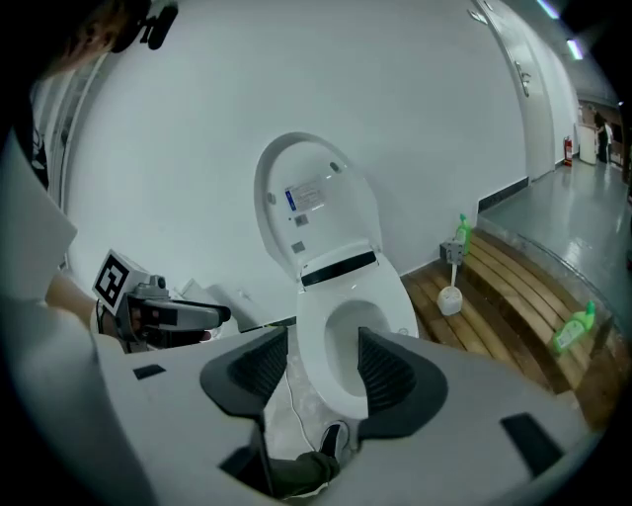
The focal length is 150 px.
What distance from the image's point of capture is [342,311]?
1.801ft

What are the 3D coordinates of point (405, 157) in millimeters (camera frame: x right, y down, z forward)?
(400, -442, 565)

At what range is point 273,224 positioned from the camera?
59.2 centimetres

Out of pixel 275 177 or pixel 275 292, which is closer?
pixel 275 177

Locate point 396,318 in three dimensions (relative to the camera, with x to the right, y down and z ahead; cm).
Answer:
(23.6, 20.0, 40.4)

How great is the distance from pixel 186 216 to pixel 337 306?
84.9 cm

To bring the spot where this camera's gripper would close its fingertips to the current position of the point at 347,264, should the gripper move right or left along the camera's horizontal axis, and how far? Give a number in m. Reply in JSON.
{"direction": "right", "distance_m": 0.115}

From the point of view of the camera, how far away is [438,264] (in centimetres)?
82.9

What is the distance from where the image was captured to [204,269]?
2.542 feet

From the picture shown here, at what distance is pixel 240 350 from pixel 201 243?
0.866m

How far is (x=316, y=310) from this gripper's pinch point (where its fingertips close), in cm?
45.7

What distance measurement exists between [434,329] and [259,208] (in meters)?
0.944

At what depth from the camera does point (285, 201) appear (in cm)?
56.1

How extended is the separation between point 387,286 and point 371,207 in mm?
277

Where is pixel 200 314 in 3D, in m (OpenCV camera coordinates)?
(-0.140, 0.073, 0.143)

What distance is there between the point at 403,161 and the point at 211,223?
96.6cm

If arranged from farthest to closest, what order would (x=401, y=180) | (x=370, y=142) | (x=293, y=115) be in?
1. (x=401, y=180)
2. (x=370, y=142)
3. (x=293, y=115)

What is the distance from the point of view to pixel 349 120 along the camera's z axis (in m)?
0.483

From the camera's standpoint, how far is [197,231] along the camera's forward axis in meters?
0.656

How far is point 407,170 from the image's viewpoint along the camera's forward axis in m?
0.594

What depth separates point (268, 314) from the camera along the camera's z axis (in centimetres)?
100.7

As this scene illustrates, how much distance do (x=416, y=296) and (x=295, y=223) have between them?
762mm

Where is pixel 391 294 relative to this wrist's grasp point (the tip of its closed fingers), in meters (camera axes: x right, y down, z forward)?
(0.247, 0.082, 0.349)

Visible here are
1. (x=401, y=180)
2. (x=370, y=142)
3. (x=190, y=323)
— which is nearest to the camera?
(x=190, y=323)

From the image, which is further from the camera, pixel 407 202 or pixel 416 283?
pixel 416 283

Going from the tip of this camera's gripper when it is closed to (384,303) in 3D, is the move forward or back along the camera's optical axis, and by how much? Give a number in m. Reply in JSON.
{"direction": "forward", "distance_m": 0.351}

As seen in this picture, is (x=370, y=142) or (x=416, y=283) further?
(x=416, y=283)
